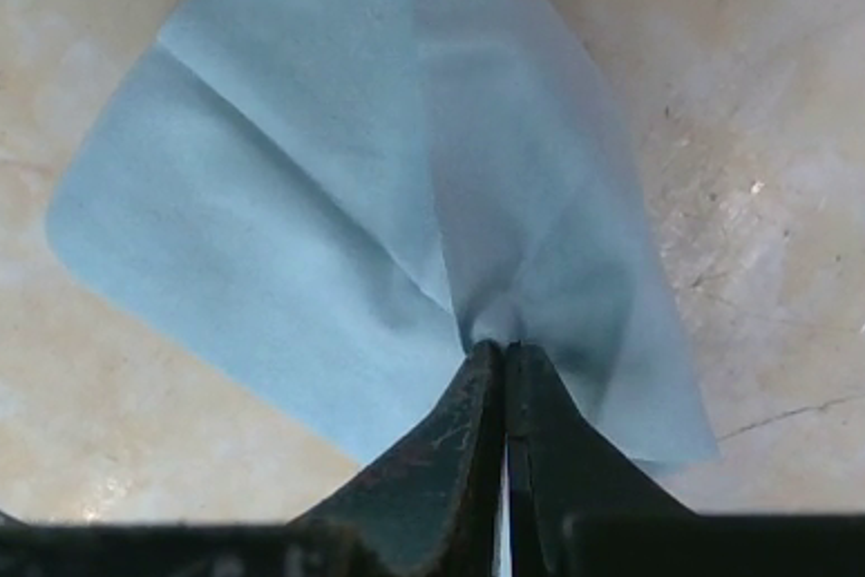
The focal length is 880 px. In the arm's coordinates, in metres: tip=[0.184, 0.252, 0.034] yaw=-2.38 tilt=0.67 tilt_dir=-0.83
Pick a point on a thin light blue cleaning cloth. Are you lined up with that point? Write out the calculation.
Thin light blue cleaning cloth: pixel (360, 171)
Spot straight below the gripper: (514, 340)
Error right in the image ≈ -0.029 m
Error up in the image ≈ 0.030 m
Image right, in the arm's axes = (cos(yaw), sin(yaw)) = (cos(-2.38), sin(-2.38)) = (-0.724, -0.690)
Image up, in the arm's axes = (-sin(yaw), cos(yaw)) = (0.690, -0.724)
Move = error right × image right + error up × image up = -0.029 × (-0.724, -0.690) + 0.030 × (0.690, -0.724) = (0.042, -0.002) m
New position = tip + move = (0.184, 0.252) + (0.042, -0.002) = (0.226, 0.250) m
Distance to move = √(0.042² + (-0.002)²) = 0.042 m
Lined up (within 0.02 m)? 0.042 ≥ 0.02, so no
